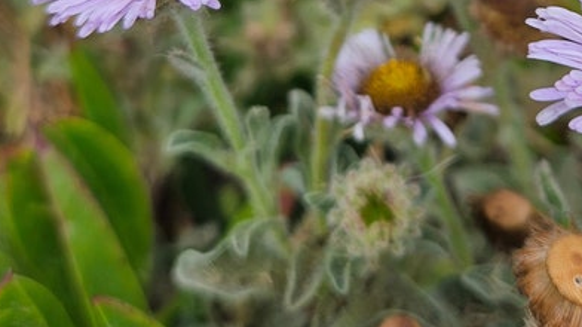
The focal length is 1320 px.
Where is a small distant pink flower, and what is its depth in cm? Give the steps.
Pixel: (407, 83)
Endpoints: (333, 82), (492, 91)
Size in pixels = √((492 − 333)² + (91 − 82)²) = 159 px
Real size ≈ 2.5 cm
Distance = focal length × real size ÷ size in pixels = 1320 × 2.5 ÷ 159 = 20.8 cm
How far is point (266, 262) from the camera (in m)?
0.220
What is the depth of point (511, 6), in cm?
23.4
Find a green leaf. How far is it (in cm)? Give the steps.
Pixel: (110, 183)
Endpoints: (72, 118), (147, 269)
Size in pixels = √((147 − 72)² + (269 − 118)²) = 169 px
Real size ≈ 3.1 cm
Distance = focal length × real size ÷ size in pixels = 1320 × 3.1 ÷ 169 = 24.2 cm
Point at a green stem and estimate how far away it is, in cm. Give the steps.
Pixel: (223, 109)
Endpoints: (181, 6), (267, 216)
Size in pixels = √((267 − 181)² + (216 − 6)²) = 227 px
Real size ≈ 3.4 cm
Distance = focal length × real size ÷ size in pixels = 1320 × 3.4 ÷ 227 = 19.8 cm
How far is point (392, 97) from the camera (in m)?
0.208
